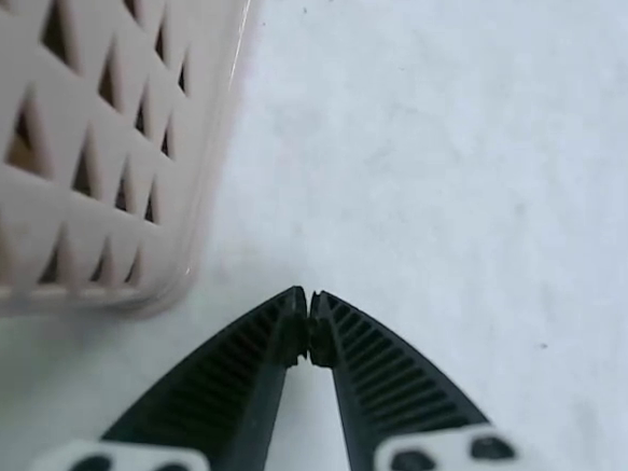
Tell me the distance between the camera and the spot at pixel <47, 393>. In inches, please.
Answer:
5.2
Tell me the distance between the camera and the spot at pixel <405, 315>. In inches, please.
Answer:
5.3
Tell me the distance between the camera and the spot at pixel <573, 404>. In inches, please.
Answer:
5.1
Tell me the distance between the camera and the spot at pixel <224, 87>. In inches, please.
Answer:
5.2
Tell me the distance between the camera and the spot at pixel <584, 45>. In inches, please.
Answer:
5.6
